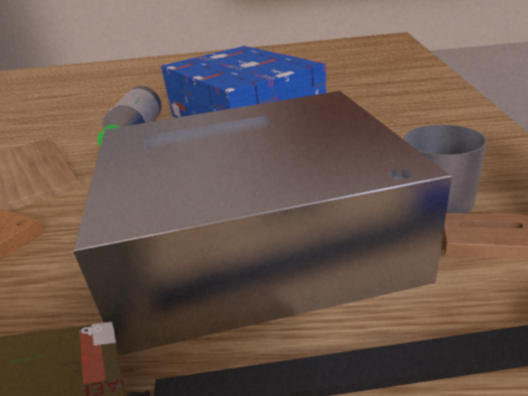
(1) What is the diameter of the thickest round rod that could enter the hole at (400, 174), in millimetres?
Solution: approx. 12 mm
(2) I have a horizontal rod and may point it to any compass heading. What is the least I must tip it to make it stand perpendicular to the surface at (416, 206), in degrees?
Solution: approx. 0°
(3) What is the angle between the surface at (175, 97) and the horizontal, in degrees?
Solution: approx. 90°
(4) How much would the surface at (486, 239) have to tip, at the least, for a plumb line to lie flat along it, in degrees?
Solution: approx. 89°
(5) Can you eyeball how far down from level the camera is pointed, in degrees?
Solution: approx. 29°
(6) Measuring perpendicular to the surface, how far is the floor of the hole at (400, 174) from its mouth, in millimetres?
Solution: approx. 5 mm
